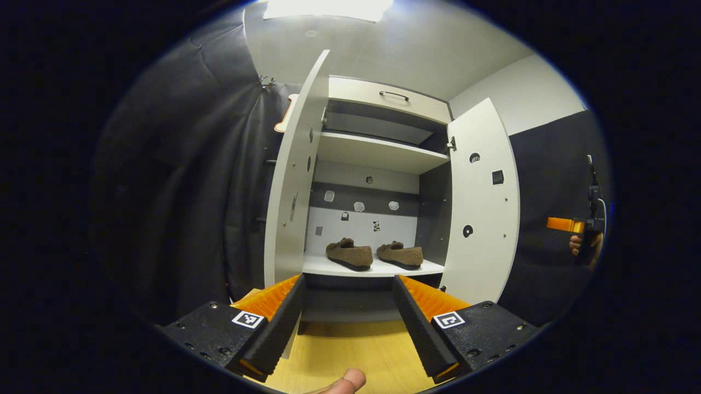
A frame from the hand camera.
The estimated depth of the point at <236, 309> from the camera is 0.065 m.
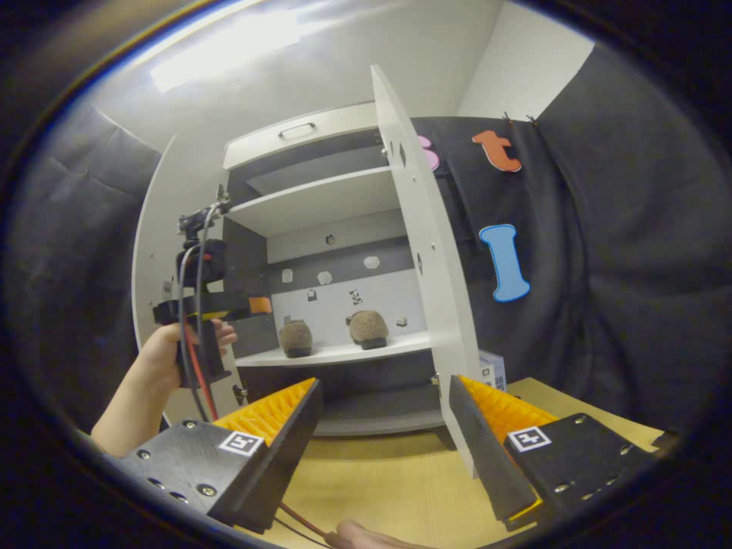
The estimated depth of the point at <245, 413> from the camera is 0.090 m.
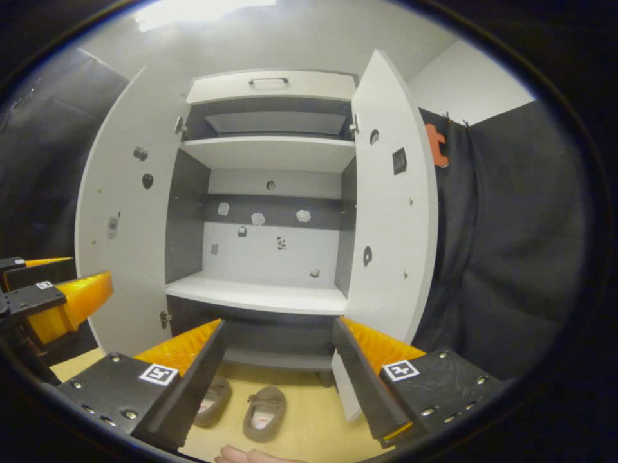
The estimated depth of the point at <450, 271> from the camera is 0.839 m.
